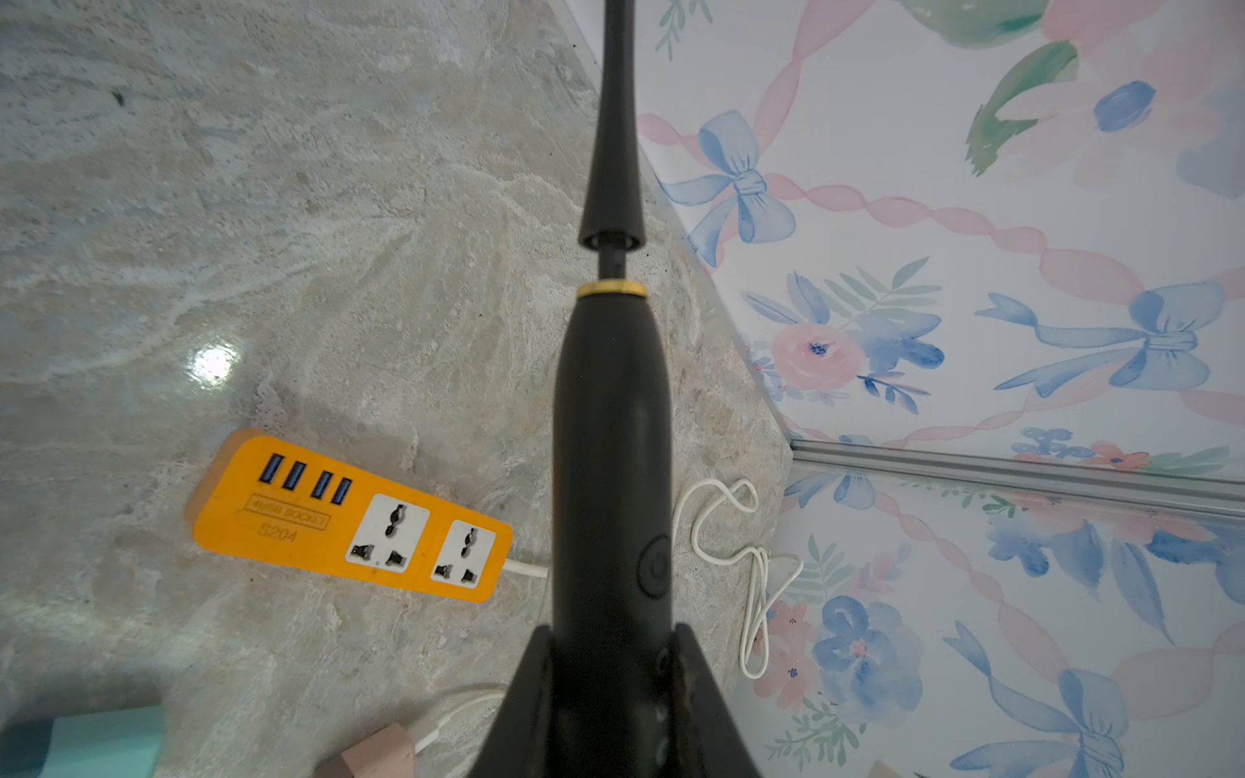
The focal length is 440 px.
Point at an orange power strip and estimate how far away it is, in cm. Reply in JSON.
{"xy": [283, 506], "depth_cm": 20.0}
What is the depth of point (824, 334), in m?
0.568
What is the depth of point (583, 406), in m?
0.078
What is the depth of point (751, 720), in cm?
64.2
